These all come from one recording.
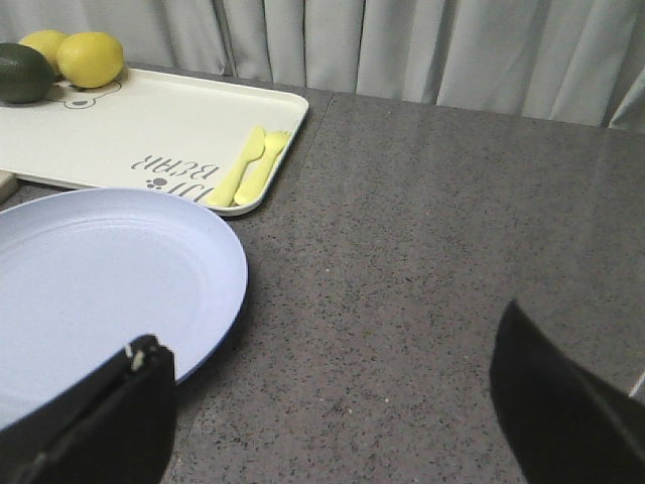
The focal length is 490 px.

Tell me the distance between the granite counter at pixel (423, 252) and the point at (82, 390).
0.374 m.

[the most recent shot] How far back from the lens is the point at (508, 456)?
0.297 m.

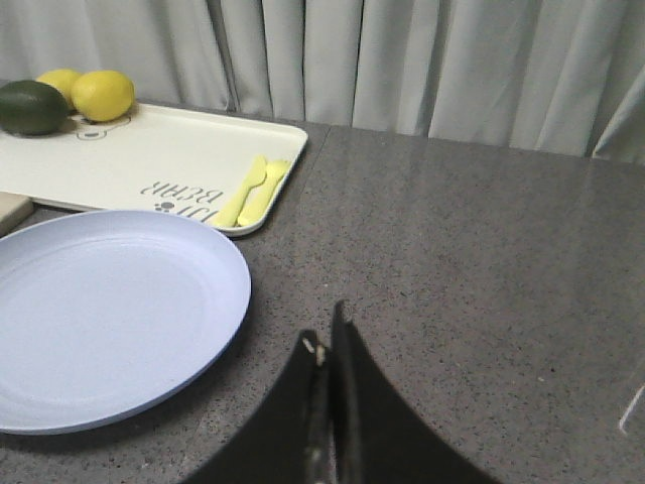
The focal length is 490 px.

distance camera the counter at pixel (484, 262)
0.479 m.

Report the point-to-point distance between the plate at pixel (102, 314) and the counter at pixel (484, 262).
0.341 m.

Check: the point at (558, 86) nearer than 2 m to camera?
Yes.

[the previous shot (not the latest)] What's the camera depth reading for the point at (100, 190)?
0.425 m.

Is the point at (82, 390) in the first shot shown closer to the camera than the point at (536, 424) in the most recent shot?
Yes.

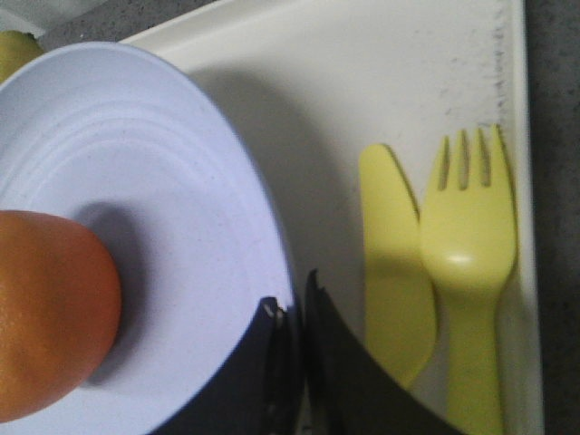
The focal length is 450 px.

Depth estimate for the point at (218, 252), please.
0.156 m.

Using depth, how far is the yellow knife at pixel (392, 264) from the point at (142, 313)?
0.096 m.

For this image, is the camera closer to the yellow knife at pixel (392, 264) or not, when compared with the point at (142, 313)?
Yes.

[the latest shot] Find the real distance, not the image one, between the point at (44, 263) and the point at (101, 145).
0.062 m.

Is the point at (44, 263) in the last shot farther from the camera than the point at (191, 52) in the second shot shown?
No.

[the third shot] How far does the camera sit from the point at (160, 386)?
0.161 m.

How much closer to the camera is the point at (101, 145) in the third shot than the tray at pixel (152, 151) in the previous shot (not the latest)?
0.424 m.

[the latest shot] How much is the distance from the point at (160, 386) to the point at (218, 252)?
0.053 m.

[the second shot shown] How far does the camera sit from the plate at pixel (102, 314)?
0.387 m.

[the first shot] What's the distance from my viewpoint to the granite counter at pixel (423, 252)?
0.437 m.

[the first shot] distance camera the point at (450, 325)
0.373 m.

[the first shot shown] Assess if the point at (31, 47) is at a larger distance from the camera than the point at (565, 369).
Yes.

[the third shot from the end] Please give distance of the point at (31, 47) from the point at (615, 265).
0.678 m.

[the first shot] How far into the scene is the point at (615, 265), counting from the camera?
0.441 m.

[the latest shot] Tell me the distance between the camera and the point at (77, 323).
0.150 m.

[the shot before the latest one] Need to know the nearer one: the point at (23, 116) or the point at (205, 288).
The point at (205, 288).

